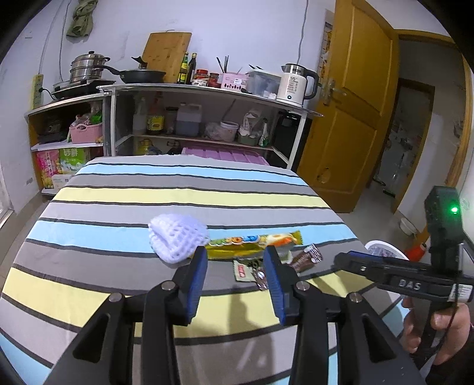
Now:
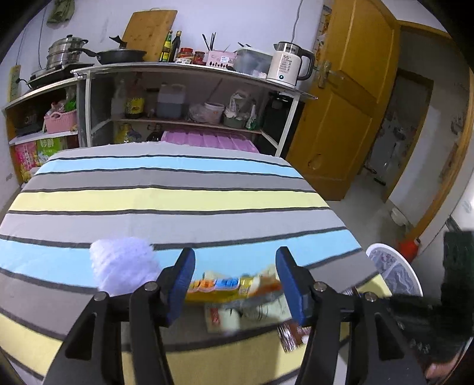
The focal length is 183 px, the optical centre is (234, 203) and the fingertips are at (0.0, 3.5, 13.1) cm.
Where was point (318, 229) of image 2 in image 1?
[318, 222]
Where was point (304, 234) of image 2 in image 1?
[307, 224]
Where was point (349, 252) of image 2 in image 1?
[345, 240]
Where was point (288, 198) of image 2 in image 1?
[295, 199]
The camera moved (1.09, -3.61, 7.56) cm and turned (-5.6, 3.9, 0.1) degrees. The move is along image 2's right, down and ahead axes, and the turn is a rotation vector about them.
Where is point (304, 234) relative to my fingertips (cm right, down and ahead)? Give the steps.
Same point in image 1: (307, 224)
Lens distortion: small
Corrected for the turn = (307, 224) rotated by (5.6, -3.9, -0.1) degrees = (293, 206)
Disparity in y = 206 - 234 = -28 px
Pixels from centre = 206 - 203 = 3 px
Depth = (focal length × move down - pixels from centre × move ahead) / disparity = (183 × (-3.61) - 3 × 7.56) / (-28) = (-660.63 - 22.68) / (-28) = -683.31 / (-28) = 24.4 cm
Right of the camera ≈ 9.9 cm
Down from the camera ≈ 4.4 cm
From the fingertips = (right, down, depth) - fingertips = (9.9, 4.4, 24.4) - (0.0, 3.5, 13.1) = (9.9, 0.9, 11.3) cm
Between the fingers? no
